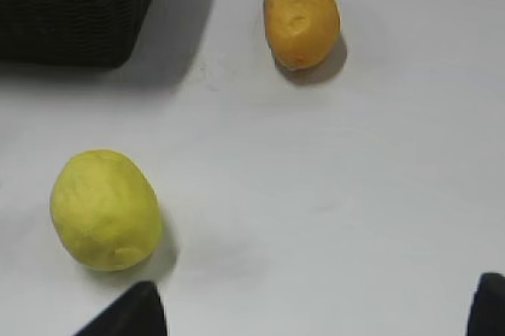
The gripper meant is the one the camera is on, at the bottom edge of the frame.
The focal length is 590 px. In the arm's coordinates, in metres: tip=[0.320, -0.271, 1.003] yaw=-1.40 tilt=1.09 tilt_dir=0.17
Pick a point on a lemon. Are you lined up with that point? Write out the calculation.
Lemon: pixel (104, 210)
Where the gripper would land if it went straight down: below the picture
Error right in the picture ≈ -0.116 m
Error up in the picture ≈ 0.146 m
Picture right, in the arm's axes = (cos(yaw), sin(yaw)) = (cos(-1.40), sin(-1.40)) = (0.170, -0.985)
Picture up, in the arm's axes = (-sin(yaw), cos(yaw)) = (0.985, 0.170)
Move = error right × picture right + error up × picture up = -0.116 × (0.170, -0.985) + 0.146 × (0.985, 0.170) = (0.124, 0.139) m
Goal = tip + move = (0.320, -0.271) + (0.124, 0.139) = (0.444, -0.132) m
Distance to move = √(0.124² + 0.139²) = 0.186 m
Lined up (within 0.02 m)? 0.186 ≥ 0.02, so no
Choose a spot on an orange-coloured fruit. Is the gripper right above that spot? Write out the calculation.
Orange-coloured fruit: pixel (300, 15)
Where the gripper would land if it went straight down: below the picture
Error right in the picture ≈ -0.010 m
Error up in the picture ≈ 0.338 m
Picture right, in the arm's axes = (cos(yaw), sin(yaw)) = (cos(-1.40), sin(-1.40)) = (0.170, -0.985)
Picture up, in the arm's axes = (-sin(yaw), cos(yaw)) = (0.985, 0.170)
Move = error right × picture right + error up × picture up = -0.010 × (0.170, -0.985) + 0.338 × (0.985, 0.170) = (0.331, 0.067) m
Goal = tip + move = (0.320, -0.271) + (0.331, 0.067) = (0.651, -0.204) m
Distance to move = √(0.331² + 0.067²) = 0.338 m
Lined up (within 0.02 m)? 0.338 ≥ 0.02, so no
